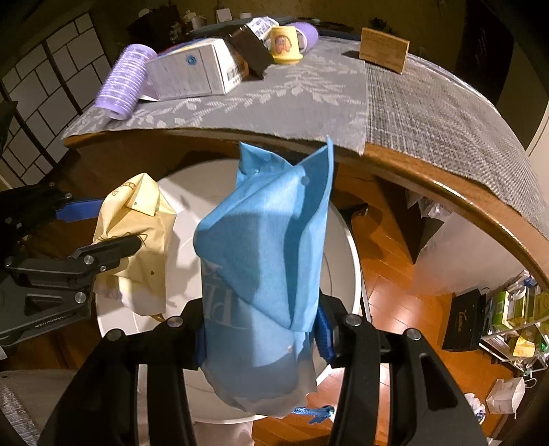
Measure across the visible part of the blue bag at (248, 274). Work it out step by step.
Real size ≈ 4.7 cm
Edges: (201, 270), (319, 280)
Apparent size = √((319 − 201)² + (280 − 270)²) = 118 px
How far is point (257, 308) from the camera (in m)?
0.074
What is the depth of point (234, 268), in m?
0.075
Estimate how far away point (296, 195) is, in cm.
7.5
